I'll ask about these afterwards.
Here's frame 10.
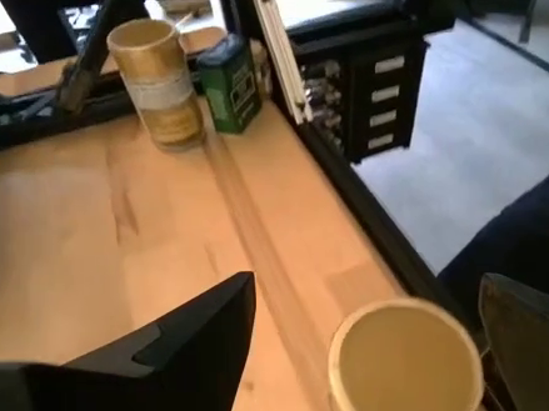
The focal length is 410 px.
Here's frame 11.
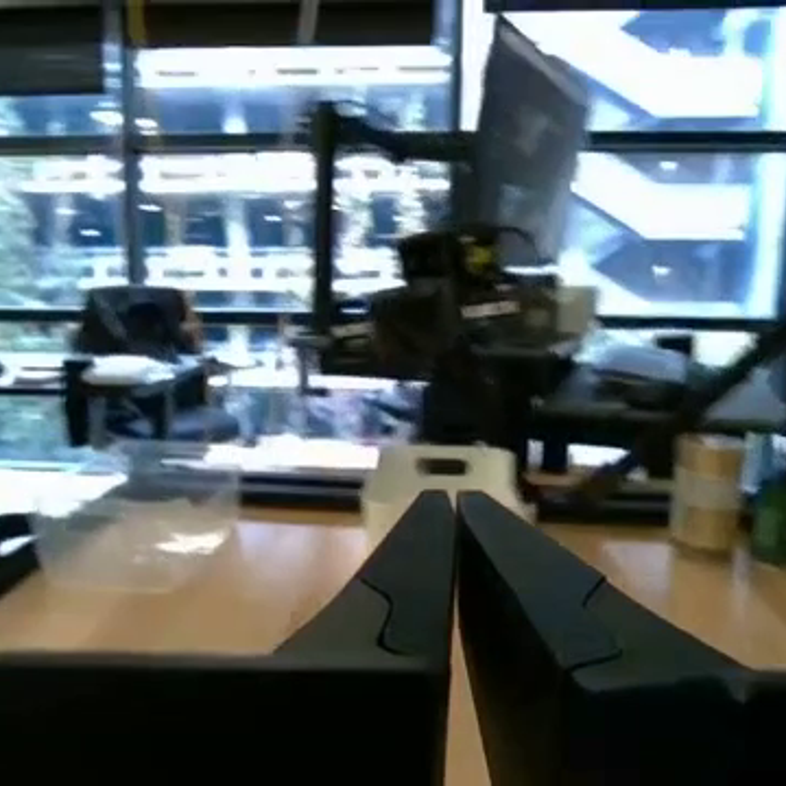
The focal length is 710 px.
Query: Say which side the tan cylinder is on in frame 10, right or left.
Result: Left.
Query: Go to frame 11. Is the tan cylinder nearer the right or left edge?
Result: Right.
